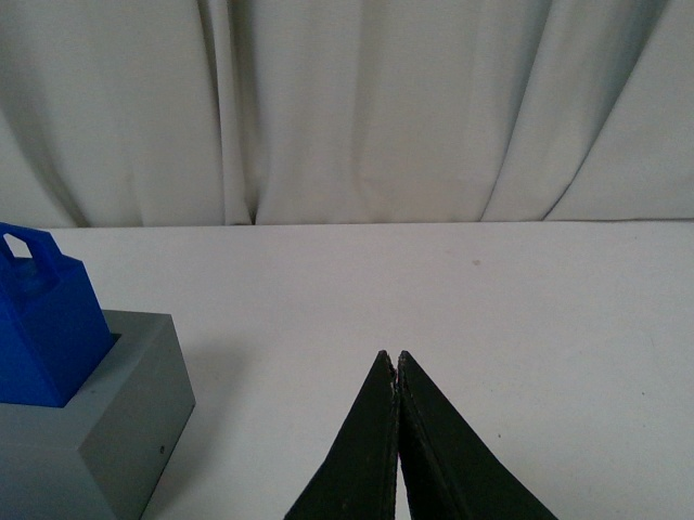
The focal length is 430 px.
[request] Looking at this photo, what's the depth of point (630, 98)? [cm] Format: JSON
[reply] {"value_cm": 43.5}
[request] Looking at this photo, is point (175, 476) farther from the camera than point (553, 340)? Format: JSON
[reply] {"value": false}
[request] Compute the depth of point (119, 272) in camera coordinates. [cm] Format: JSON
[reply] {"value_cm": 45.9}
[request] Does point (184, 437) fall at a range of less than 22 centimetres from the camera? Format: JSON
[reply] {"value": false}
[request] Guess how far point (336, 211) is from the lens. [cm] Format: JSON
[reply] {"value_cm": 54.2}
[request] Does point (654, 405) fall at a range of less than 74 centimetres from the camera? Format: JSON
[reply] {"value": true}
